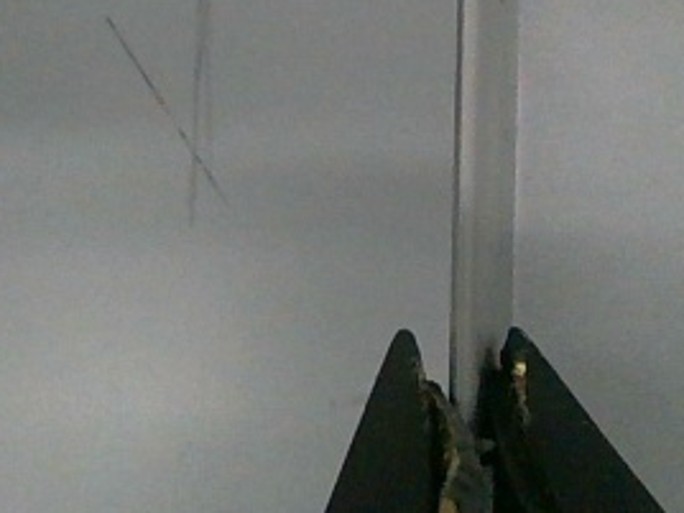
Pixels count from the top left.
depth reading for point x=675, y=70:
11.0 centimetres
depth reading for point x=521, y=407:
8.5 centimetres
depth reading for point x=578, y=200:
11.1 centimetres
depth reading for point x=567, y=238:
11.1 centimetres
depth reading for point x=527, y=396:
8.6 centimetres
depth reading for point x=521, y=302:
11.0 centimetres
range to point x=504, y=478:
8.6 centimetres
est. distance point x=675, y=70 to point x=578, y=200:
1.8 centimetres
